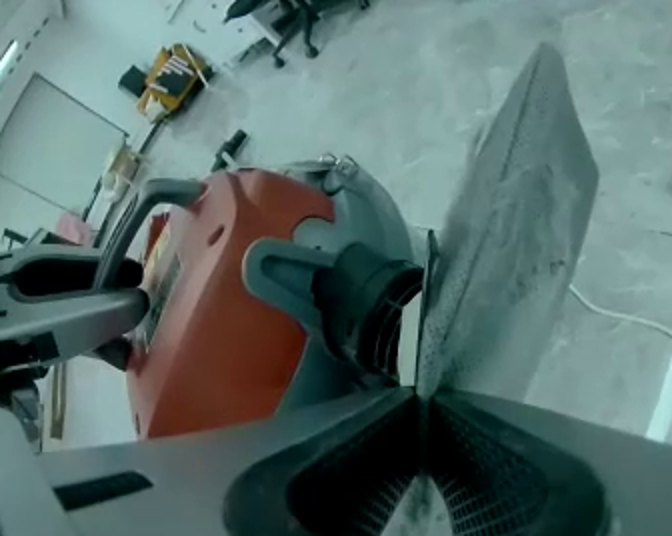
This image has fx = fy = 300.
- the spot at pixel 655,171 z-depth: 30.1 cm.
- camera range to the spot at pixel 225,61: 230.6 cm.
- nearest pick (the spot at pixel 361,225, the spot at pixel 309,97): The spot at pixel 361,225.
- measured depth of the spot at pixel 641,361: 27.0 cm.
